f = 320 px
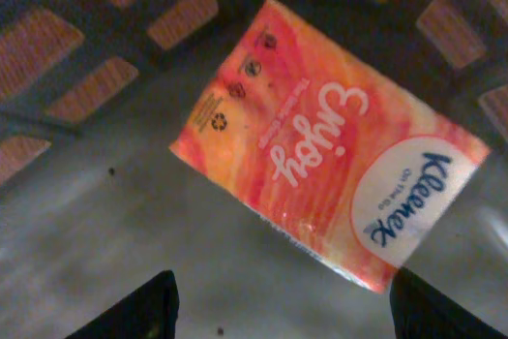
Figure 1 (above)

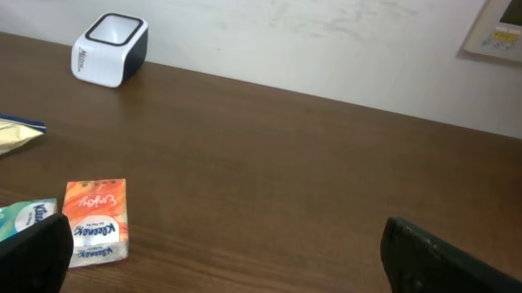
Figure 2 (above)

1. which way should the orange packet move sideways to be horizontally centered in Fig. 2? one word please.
right
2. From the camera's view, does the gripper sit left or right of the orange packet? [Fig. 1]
left
